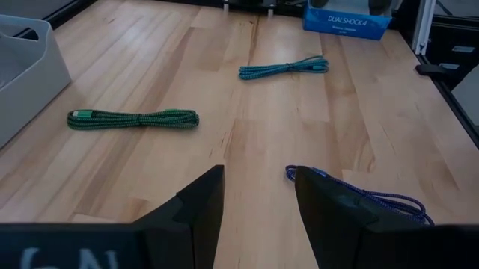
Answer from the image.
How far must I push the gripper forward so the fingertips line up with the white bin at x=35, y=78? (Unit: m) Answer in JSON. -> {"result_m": 0.218}
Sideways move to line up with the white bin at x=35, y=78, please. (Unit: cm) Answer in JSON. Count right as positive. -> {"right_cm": -27.5}
